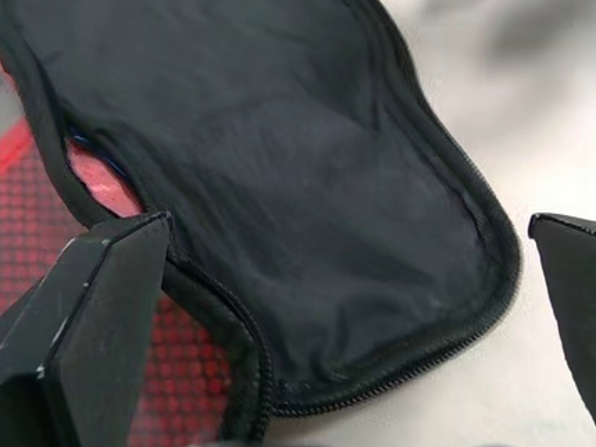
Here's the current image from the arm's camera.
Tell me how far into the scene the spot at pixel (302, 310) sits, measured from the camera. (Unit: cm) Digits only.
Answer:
16.9
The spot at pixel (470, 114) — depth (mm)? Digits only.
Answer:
231
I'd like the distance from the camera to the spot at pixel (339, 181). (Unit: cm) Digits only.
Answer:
20.0
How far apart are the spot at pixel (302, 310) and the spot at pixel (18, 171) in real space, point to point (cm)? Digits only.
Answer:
10.9
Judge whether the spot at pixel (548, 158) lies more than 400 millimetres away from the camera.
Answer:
no
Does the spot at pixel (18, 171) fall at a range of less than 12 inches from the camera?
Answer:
yes
